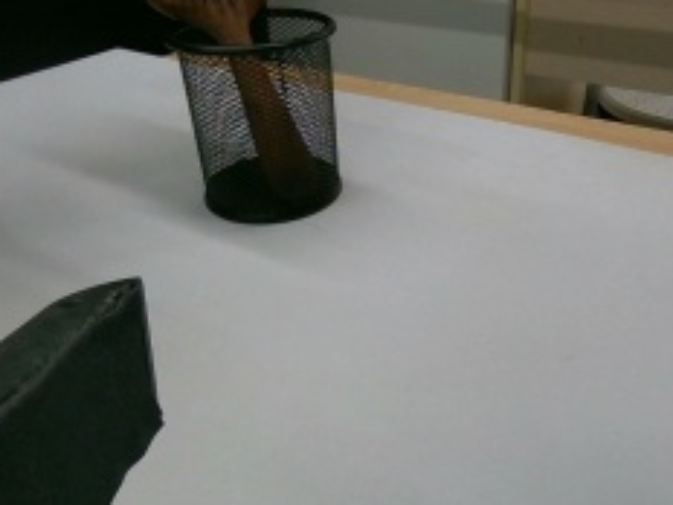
Question: Let me know whether the cup exceeds 5 centimeters in width.
Answer: yes

